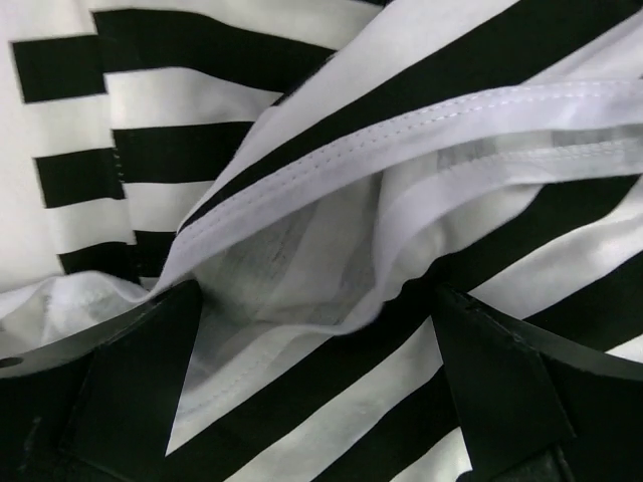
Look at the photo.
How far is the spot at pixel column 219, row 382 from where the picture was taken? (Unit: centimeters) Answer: 14.6 centimeters
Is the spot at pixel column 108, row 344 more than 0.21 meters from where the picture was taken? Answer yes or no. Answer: no
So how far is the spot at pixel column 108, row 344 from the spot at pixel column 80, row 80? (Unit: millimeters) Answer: 103 millimeters
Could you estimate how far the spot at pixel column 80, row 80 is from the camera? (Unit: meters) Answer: 0.138 meters
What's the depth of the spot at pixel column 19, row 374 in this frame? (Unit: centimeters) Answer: 6.5 centimeters
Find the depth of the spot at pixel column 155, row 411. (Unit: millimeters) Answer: 110 millimeters
